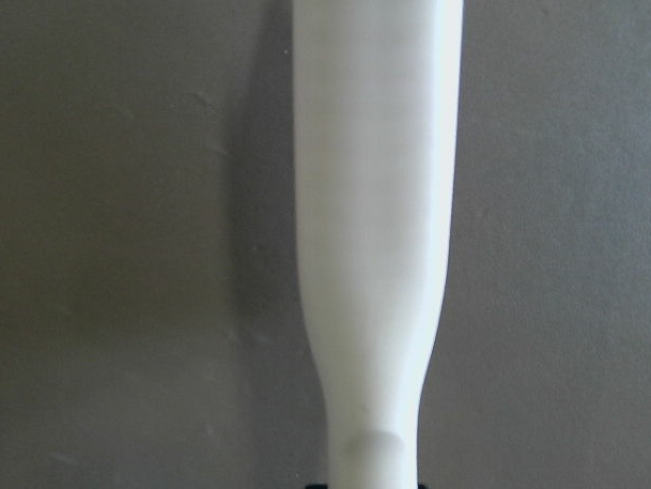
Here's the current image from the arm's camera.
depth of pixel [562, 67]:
19.5 centimetres
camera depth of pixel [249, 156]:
19.6 centimetres
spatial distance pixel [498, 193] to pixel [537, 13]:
7.1 centimetres
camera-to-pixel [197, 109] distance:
19.5 centimetres
